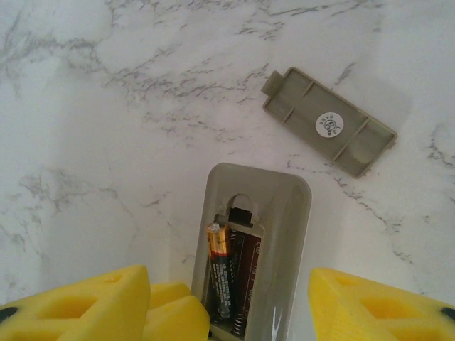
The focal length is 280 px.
Q: Shifting the gripper to the camera's right: is that moving closer to the lid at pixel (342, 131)?
A: yes
Q: If I nudge the lid horizontally to decrease its separation from the gripper, does it move right or left?
A: left
